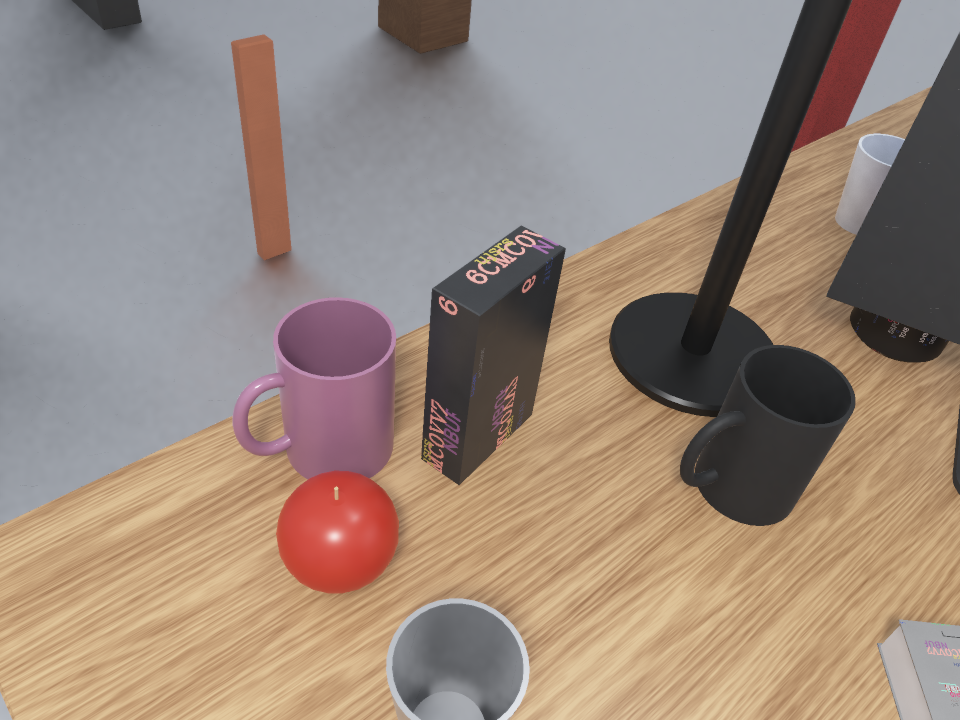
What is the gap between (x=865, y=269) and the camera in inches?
25.13

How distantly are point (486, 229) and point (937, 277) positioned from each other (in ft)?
5.64

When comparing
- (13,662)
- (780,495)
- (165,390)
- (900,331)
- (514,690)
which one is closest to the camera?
(514,690)

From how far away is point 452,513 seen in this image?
582 millimetres

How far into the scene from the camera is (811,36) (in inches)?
20.20

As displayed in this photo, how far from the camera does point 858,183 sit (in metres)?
0.86

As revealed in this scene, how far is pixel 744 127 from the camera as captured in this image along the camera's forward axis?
2.87 meters

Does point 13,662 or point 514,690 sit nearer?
point 514,690

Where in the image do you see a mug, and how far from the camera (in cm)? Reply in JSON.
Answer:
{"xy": [765, 442], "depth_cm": 54.2}

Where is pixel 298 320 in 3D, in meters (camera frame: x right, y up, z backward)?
(-0.127, 0.028, -0.563)

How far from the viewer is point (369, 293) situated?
2028 millimetres

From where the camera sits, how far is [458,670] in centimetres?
47.2

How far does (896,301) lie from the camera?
0.64 metres

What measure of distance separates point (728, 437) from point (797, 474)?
5.2 centimetres

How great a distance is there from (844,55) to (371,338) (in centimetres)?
218.6

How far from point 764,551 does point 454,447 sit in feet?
0.78

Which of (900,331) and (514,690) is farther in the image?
(900,331)

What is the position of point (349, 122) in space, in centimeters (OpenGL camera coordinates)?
(-42.8, 77.8, -263.4)
